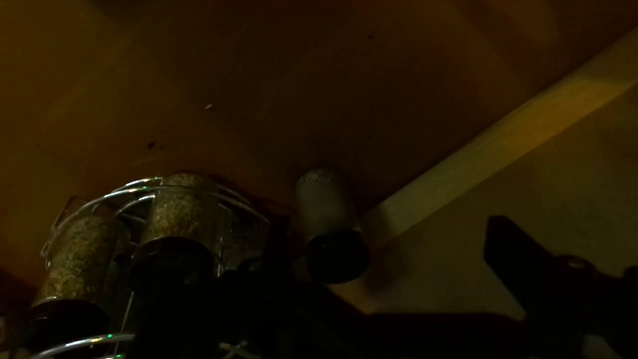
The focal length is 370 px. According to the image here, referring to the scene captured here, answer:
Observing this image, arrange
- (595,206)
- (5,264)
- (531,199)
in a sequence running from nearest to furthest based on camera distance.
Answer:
(595,206)
(531,199)
(5,264)

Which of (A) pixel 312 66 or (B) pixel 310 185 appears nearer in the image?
(A) pixel 312 66

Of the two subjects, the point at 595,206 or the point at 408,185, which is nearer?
the point at 595,206

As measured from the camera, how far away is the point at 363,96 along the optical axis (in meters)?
0.276

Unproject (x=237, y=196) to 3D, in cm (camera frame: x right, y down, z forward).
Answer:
(-6.8, 1.2, 29.7)

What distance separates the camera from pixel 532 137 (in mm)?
280

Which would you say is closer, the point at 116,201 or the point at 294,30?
the point at 294,30

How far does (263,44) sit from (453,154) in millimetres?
182

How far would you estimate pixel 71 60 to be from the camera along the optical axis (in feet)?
0.753

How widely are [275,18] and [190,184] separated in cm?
12.6

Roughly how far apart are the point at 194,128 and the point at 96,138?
0.068m

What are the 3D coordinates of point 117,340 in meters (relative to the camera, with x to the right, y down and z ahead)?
(-0.097, 0.076, 0.174)

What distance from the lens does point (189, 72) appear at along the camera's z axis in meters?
0.245

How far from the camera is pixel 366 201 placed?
0.336m

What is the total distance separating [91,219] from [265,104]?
6.15 inches

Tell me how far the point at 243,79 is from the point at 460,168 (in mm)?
186

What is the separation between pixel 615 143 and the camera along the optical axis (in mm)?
242

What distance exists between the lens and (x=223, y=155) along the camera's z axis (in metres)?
0.286

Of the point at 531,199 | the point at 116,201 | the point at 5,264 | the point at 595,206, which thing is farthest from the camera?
the point at 5,264

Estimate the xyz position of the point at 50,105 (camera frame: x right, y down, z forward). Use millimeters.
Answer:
(-180, -51, 243)

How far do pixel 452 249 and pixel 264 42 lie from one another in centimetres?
19.6

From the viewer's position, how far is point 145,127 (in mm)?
263

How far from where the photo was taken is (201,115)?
0.868ft
